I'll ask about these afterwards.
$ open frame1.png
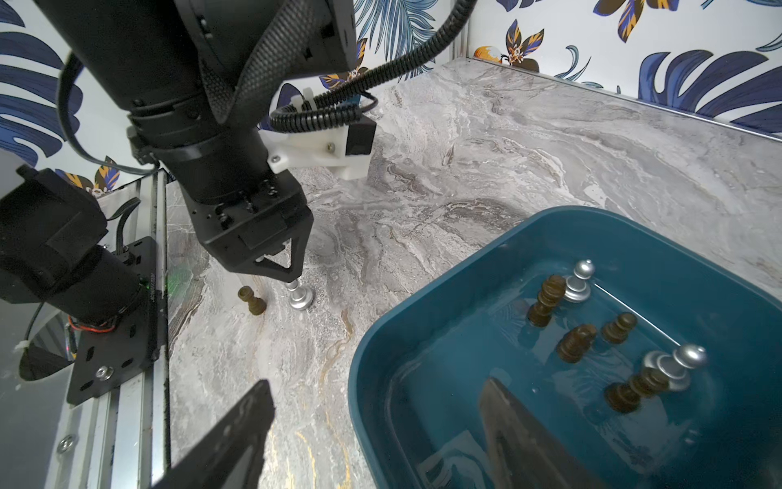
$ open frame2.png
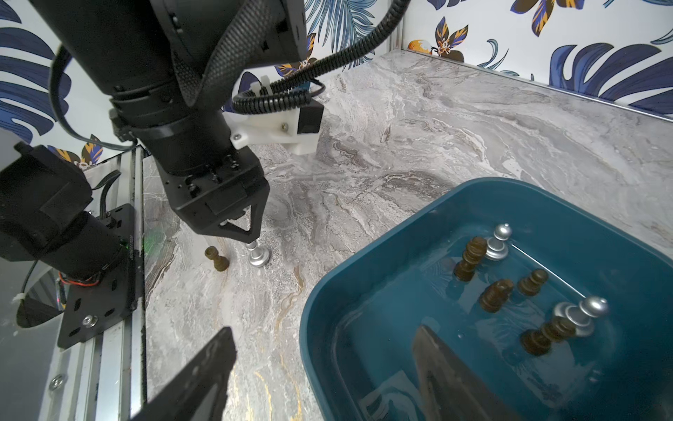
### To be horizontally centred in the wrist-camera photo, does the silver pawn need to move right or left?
left

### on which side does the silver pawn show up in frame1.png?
right

